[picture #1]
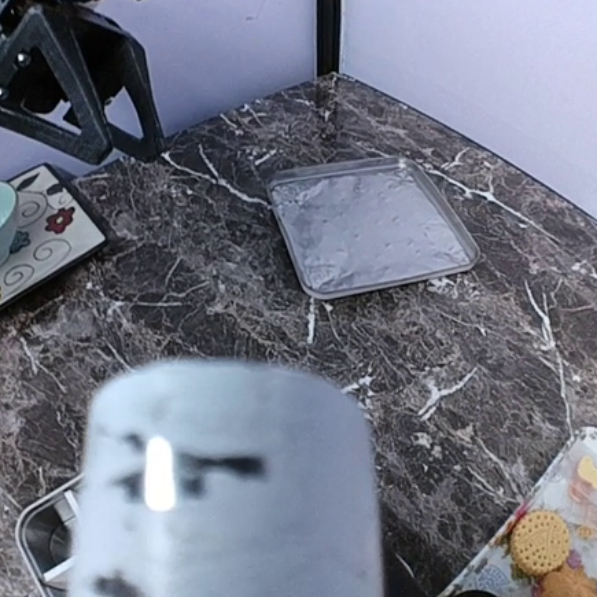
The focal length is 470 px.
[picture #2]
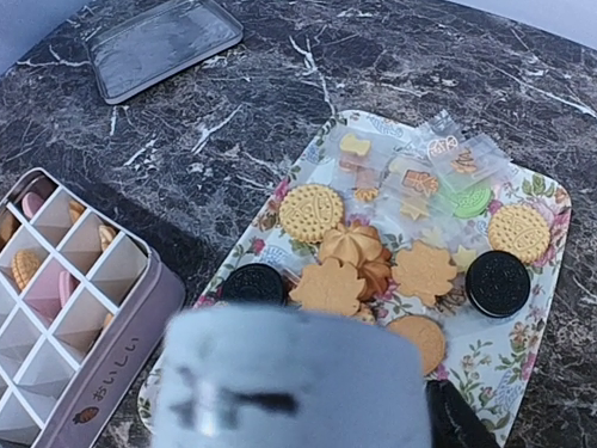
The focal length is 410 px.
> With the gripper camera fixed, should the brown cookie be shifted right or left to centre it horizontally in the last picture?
Left.
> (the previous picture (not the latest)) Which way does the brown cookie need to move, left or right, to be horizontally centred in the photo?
Left.
